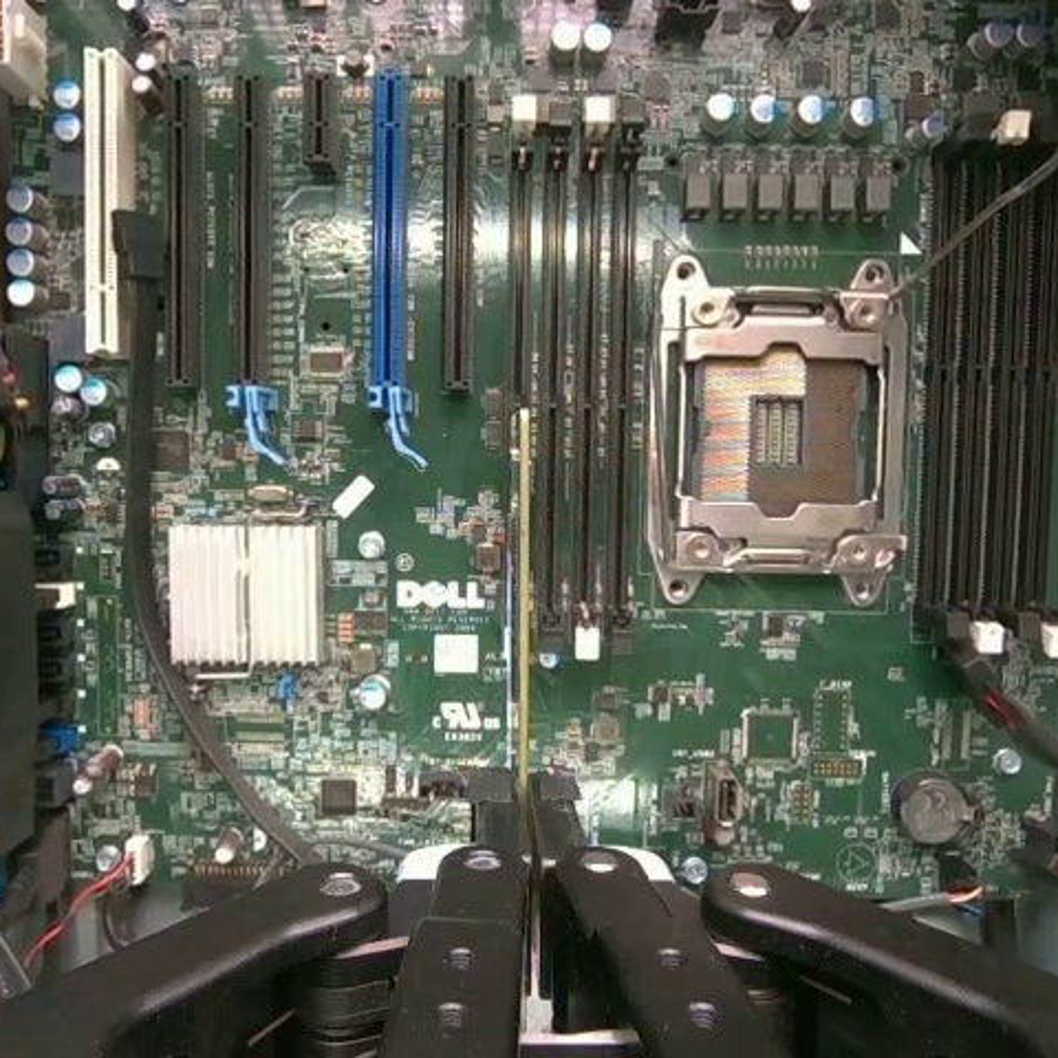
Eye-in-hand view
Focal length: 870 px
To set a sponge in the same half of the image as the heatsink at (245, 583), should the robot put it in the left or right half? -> left
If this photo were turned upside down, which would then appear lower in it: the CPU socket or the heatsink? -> the CPU socket
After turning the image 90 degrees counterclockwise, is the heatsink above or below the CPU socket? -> below
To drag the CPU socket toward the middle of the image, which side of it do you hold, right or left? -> left
